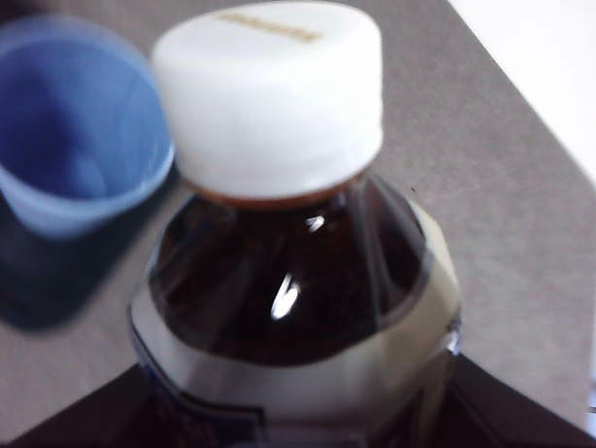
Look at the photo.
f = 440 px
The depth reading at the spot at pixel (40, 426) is 7.2 centimeters.
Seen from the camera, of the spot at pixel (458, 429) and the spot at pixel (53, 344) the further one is the spot at pixel (53, 344).
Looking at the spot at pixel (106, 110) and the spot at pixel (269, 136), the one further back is the spot at pixel (106, 110).
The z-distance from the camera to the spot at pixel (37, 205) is 19.6 centimeters.
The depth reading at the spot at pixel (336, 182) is 6.5 centimeters.
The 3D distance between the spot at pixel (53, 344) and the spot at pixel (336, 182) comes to 26.7 centimeters.
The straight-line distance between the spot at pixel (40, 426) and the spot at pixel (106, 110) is 20.4 centimeters.
